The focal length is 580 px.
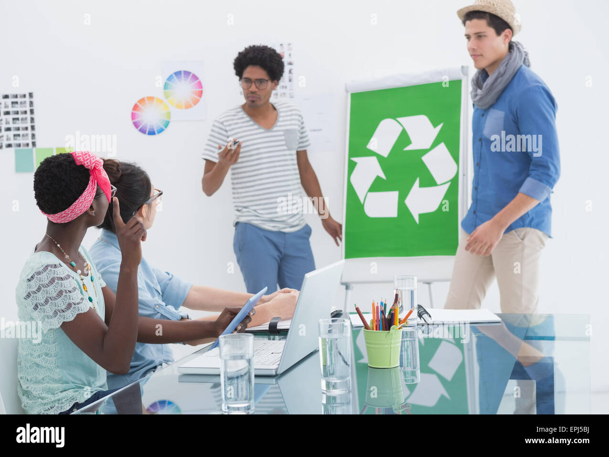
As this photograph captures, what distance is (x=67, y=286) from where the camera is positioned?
4.34 feet

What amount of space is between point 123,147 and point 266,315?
6.96 feet

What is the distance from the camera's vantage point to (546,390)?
1056 mm

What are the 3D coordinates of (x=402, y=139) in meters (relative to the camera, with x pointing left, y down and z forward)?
(-0.52, -0.47, 3.09)

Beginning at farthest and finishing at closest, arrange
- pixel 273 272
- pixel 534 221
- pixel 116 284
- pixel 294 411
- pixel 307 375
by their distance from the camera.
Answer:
1. pixel 273 272
2. pixel 534 221
3. pixel 116 284
4. pixel 307 375
5. pixel 294 411

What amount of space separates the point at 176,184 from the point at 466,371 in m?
2.55

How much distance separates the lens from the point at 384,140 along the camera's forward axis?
312 centimetres

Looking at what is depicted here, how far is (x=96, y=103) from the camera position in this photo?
3.46 m

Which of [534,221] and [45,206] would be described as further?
[534,221]

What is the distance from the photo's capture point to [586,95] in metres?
3.09

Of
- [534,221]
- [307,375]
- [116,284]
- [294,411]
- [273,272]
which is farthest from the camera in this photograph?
[273,272]

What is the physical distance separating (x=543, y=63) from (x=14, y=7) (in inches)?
121

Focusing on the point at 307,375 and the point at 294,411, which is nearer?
the point at 294,411

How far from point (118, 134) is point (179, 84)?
47cm

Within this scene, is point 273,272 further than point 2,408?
Yes

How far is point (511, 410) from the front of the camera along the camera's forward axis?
942 mm

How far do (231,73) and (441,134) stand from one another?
4.05 feet

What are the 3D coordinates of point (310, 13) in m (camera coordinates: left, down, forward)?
(-0.03, -1.20, 3.26)

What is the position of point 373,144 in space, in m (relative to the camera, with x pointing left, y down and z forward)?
(-0.37, -0.45, 3.13)

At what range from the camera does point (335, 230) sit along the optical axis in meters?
3.24

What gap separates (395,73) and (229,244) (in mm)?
1348

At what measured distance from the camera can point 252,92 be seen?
9.87 feet

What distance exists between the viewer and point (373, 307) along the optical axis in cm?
124
